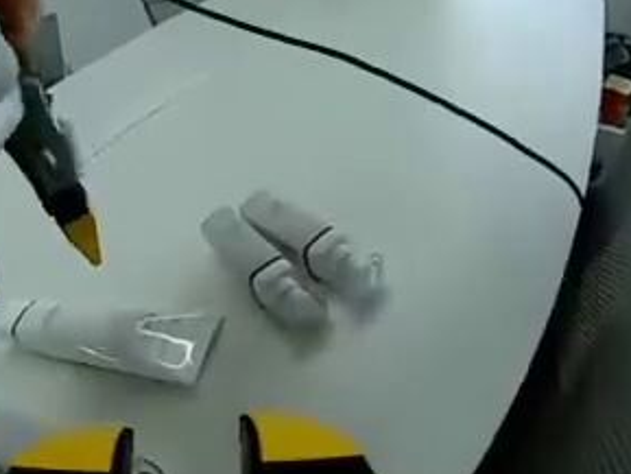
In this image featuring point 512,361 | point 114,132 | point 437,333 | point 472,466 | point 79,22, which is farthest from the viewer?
point 79,22

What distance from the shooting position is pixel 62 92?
903 mm

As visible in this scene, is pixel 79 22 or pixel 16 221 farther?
pixel 79 22

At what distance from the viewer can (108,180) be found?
49.1 cm

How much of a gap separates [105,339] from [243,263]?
0.110 meters

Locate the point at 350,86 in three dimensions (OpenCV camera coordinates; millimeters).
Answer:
(47, -174, 525)

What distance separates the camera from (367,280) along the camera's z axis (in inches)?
11.03

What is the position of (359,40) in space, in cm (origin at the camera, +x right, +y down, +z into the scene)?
(7.8, -28.8, 64.7)

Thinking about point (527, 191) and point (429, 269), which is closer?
point (429, 269)

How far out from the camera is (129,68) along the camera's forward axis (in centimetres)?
87.8

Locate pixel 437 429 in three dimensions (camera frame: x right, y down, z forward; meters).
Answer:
(0.066, 0.094, 0.213)

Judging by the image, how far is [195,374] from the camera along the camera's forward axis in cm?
26.5

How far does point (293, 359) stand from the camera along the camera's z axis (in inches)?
10.38

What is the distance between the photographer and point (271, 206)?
13.10 inches

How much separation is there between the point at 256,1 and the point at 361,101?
0.764 m

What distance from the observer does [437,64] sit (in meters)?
0.522

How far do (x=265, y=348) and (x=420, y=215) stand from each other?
0.148 metres

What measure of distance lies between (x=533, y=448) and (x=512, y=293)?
0.098 metres

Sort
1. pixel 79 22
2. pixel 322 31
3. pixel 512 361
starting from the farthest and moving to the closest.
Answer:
pixel 79 22, pixel 322 31, pixel 512 361

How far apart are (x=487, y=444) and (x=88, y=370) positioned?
25.5cm

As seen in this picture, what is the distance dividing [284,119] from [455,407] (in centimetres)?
36.8

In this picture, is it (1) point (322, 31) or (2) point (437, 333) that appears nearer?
(2) point (437, 333)

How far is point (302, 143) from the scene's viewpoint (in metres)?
0.451
